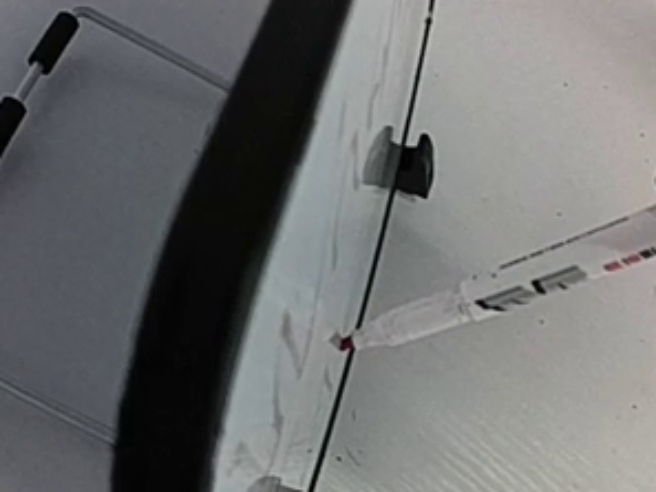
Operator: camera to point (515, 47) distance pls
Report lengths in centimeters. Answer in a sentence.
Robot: The camera is 42.1 centimeters from point (515, 47).
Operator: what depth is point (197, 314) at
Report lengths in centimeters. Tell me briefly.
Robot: Roughly 4.7 centimeters.
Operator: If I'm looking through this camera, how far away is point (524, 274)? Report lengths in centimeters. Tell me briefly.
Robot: Looks like 16.3 centimeters.
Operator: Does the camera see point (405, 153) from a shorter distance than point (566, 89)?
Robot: yep
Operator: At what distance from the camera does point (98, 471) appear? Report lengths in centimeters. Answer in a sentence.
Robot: Its depth is about 23.2 centimeters.
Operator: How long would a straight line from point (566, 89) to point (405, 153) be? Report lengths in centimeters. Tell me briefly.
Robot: ~15.2 centimeters
